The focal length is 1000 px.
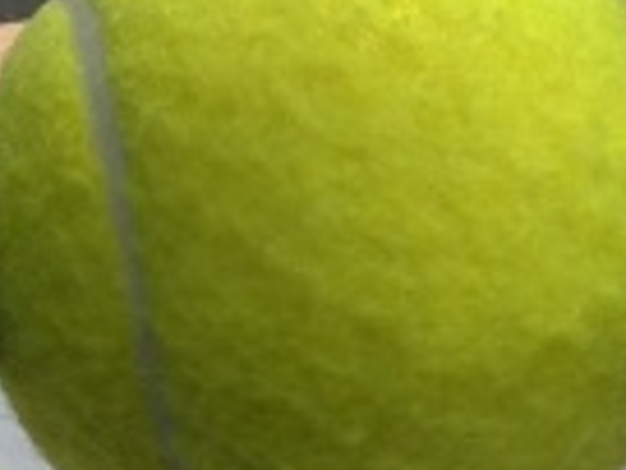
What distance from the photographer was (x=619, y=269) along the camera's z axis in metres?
0.067

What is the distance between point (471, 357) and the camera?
63mm

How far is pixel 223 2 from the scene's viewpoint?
0.064 metres

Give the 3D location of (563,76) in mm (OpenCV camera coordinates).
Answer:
(16, -10, 66)

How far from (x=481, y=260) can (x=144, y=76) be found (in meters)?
0.024

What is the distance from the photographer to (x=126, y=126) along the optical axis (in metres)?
0.064

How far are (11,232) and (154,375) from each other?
0.052 feet

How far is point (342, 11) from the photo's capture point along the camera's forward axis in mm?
63

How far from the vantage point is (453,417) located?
0.064 metres

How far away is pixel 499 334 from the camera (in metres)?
0.063

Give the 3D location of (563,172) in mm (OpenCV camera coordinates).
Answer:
(16, -4, 65)

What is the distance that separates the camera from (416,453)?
0.065 metres

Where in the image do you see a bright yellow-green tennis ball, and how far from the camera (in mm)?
[338, 223], 61 mm
